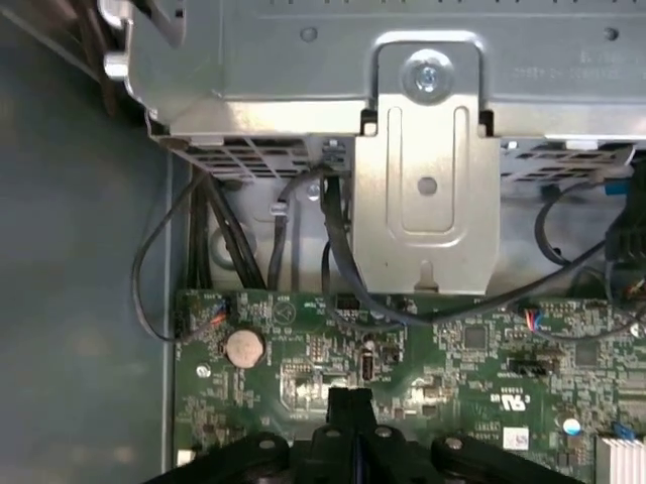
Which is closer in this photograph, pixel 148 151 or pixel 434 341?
pixel 148 151

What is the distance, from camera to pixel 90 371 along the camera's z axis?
5.82 inches

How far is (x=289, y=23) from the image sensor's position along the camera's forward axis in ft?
0.446

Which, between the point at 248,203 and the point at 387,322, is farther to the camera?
the point at 248,203

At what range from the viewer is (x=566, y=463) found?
0.208 m

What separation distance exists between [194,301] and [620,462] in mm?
235

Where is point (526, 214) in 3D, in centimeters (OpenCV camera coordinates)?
(11.6, -1.8, 22.5)

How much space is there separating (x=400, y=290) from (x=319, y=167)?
75 millimetres

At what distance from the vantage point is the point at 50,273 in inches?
4.95

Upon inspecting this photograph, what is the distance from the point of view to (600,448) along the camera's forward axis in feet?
0.674

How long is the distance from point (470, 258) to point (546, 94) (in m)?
0.060

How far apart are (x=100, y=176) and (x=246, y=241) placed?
0.089 metres

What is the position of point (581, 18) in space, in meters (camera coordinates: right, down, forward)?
(0.087, -0.076, 0.131)

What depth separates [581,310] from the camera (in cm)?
21.0

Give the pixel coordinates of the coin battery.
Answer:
(243, 348)

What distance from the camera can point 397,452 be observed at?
0.099 metres

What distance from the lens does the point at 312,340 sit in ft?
0.709

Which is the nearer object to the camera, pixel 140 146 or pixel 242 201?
pixel 140 146
